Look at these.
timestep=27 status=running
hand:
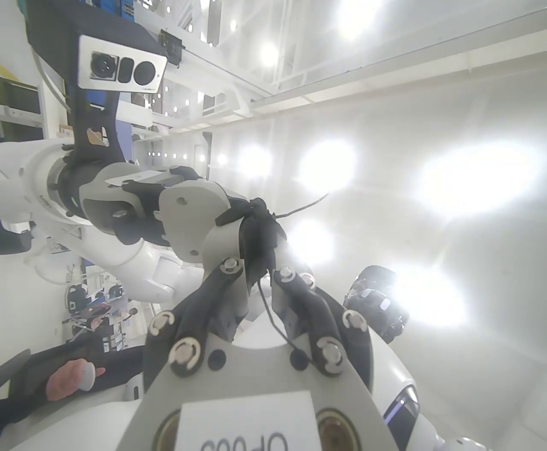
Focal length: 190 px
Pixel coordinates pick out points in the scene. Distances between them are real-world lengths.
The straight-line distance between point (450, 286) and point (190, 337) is 4.47 meters.
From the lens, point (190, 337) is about 0.06 meters away.
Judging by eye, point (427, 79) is 3.10 meters from the camera.
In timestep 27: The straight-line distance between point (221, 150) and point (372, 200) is 4.76 meters.
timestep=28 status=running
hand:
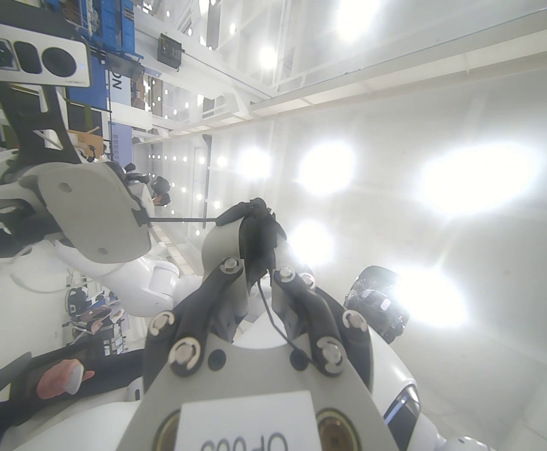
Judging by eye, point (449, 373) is 3.02 meters from the camera.
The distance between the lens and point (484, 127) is 2.69 meters.
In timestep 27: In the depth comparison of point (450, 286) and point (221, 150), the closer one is point (450, 286).
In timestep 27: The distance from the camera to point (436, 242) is 3.20 meters.
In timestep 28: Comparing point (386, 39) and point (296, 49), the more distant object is point (296, 49).
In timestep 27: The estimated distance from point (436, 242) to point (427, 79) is 2.66 meters.
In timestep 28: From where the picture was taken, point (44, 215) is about 0.11 meters away.
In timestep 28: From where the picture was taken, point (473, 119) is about 2.77 meters away.
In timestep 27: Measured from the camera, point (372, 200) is 3.76 meters away.
